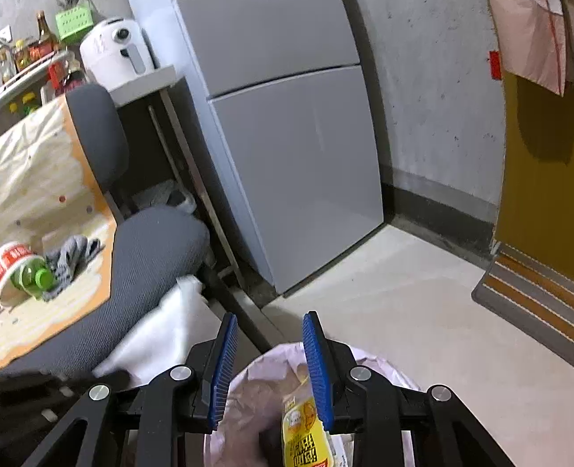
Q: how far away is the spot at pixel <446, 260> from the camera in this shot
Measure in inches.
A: 31.5
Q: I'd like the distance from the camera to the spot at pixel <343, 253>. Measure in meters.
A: 0.960
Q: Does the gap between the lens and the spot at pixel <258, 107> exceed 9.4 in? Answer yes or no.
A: yes
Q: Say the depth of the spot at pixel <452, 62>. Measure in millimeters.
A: 550
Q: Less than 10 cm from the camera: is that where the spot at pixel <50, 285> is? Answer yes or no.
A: no
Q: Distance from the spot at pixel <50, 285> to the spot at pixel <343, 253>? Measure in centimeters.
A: 86.8
